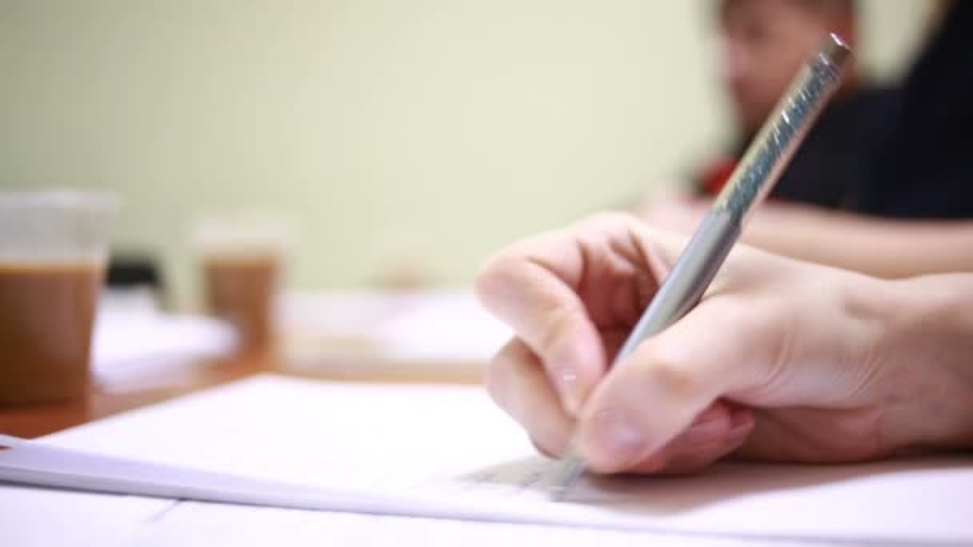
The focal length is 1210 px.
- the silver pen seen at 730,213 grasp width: 0.8 centimetres
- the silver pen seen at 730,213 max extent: 13.3 centimetres
